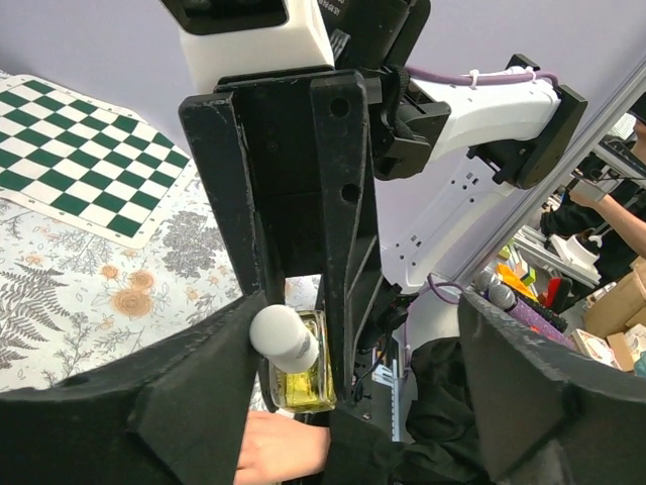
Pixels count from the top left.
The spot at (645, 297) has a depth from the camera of 262.7 cm.
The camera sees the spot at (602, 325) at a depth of 287.9 cm.
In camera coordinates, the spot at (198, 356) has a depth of 9.3 cm.
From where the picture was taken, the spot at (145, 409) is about 7.1 cm away.
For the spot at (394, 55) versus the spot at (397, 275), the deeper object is the spot at (397, 275).
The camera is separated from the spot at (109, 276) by 57.9 cm.
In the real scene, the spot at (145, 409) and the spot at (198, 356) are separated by 2.2 cm, point to point.
